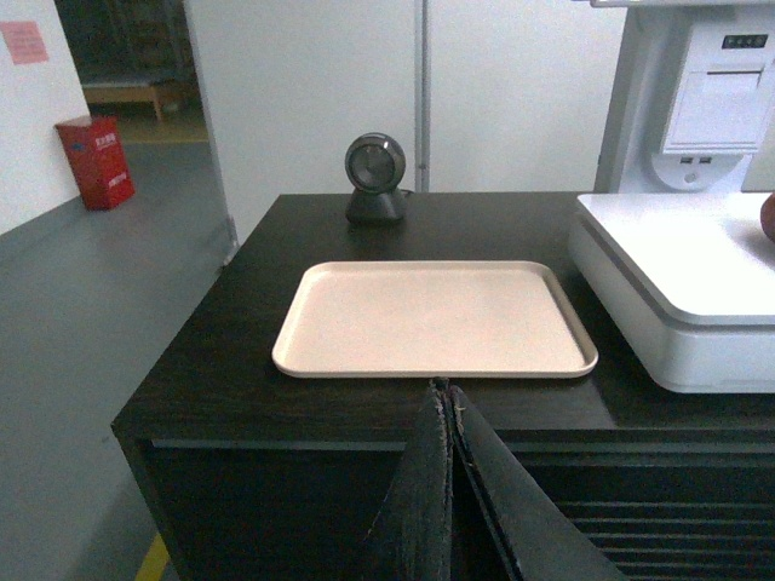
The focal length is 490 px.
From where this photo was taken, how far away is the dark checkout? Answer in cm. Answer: roughly 48.4 centimeters
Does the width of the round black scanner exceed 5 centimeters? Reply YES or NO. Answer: YES
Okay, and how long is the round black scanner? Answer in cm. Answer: roughly 13.3 centimeters
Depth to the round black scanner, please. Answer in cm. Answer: roughly 74.3 centimeters
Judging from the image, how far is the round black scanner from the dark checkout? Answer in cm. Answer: roughly 37.3 centimeters
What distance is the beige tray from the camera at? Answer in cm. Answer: roughly 52.8 centimeters
